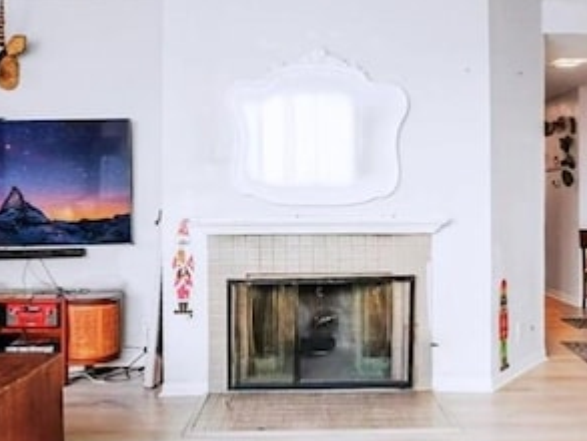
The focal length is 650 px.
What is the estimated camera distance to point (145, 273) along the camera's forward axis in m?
4.70

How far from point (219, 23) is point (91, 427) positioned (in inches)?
96.0

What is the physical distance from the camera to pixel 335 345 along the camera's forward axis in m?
4.11

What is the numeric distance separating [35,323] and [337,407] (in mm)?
2054

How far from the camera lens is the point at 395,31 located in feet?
13.2

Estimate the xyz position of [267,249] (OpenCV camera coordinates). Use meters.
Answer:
(-0.15, 0.18, 4.00)

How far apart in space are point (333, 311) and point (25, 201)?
2268mm

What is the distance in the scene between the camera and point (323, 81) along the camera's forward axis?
4002mm

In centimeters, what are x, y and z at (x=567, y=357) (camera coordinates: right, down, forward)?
(205, 102, 470)

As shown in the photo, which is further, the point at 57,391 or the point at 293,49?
the point at 293,49

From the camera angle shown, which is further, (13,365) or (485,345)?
(485,345)

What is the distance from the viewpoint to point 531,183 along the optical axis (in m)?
4.45

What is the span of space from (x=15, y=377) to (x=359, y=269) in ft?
7.00

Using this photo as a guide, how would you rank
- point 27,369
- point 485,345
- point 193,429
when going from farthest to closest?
1. point 485,345
2. point 193,429
3. point 27,369

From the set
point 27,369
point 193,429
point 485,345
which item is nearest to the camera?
point 27,369

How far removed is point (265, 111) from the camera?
4.00 meters

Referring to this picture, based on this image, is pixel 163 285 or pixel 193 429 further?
pixel 163 285

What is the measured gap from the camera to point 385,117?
13.1ft

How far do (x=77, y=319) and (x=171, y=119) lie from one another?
4.69 feet

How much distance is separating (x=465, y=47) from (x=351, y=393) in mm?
2241

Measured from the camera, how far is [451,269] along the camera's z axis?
4.01 m

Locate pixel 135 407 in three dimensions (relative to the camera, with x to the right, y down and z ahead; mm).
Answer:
(-902, 1080, 3757)

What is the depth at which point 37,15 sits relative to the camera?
15.4ft
